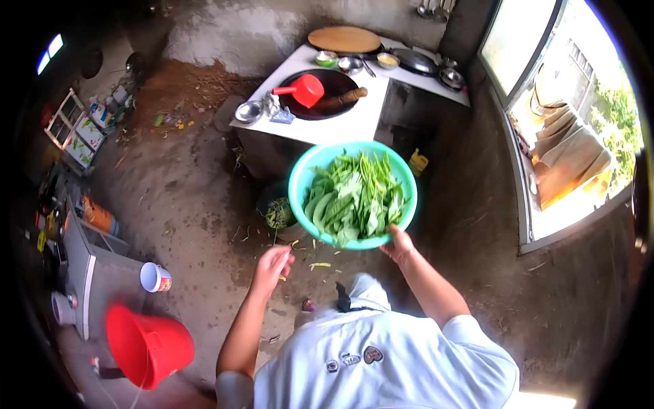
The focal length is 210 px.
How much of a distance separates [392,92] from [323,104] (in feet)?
1.547

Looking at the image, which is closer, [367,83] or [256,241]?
[367,83]

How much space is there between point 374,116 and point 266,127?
0.508 m

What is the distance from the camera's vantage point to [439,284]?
14.92 inches

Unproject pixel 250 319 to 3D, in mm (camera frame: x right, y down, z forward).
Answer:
(-158, 233, 338)

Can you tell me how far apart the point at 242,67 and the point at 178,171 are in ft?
4.336

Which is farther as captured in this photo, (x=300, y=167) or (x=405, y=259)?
(x=300, y=167)

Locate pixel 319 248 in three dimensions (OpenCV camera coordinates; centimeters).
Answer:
(-8.1, 33.5, 142.5)

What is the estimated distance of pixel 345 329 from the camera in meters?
0.269

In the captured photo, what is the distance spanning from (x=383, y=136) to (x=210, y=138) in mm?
1648

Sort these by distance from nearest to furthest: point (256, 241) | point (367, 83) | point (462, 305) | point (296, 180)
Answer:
1. point (462, 305)
2. point (296, 180)
3. point (367, 83)
4. point (256, 241)

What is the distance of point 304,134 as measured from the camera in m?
0.865

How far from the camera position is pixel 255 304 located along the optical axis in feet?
1.144

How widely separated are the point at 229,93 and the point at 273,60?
620 mm

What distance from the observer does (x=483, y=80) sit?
0.880m

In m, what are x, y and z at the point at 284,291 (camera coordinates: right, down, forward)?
(-0.310, 0.606, 1.266)

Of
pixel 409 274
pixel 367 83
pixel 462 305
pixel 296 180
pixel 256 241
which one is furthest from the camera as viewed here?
pixel 256 241

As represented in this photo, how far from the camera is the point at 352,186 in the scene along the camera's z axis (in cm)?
56.1

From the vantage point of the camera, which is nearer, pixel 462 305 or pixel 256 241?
pixel 462 305

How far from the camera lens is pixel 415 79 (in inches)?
43.21

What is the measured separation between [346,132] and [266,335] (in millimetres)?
1385

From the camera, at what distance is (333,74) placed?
1.040 metres

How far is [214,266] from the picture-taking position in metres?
1.334
